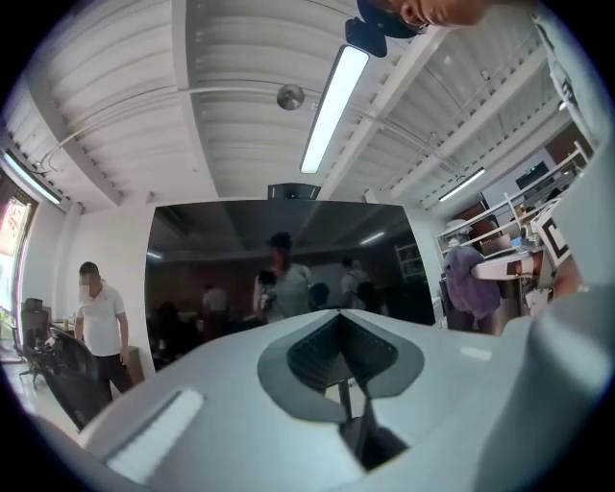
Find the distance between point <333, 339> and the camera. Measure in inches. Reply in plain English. Point <333, 339> is at a depth of 3.7 inches.
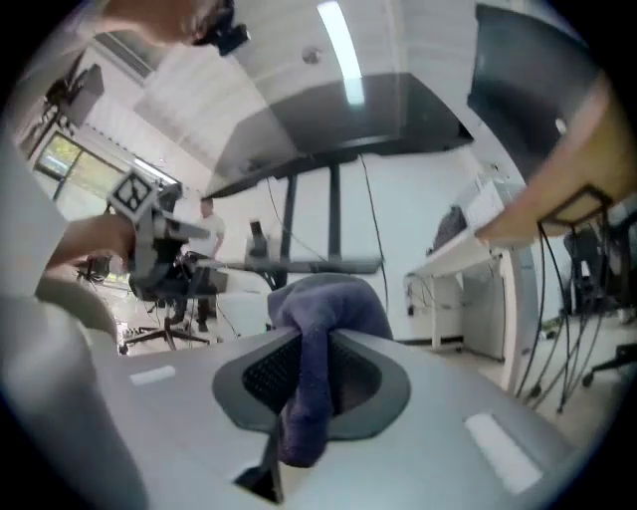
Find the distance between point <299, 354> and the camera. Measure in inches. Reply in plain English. Point <299, 354> is at a depth of 3.5 inches.
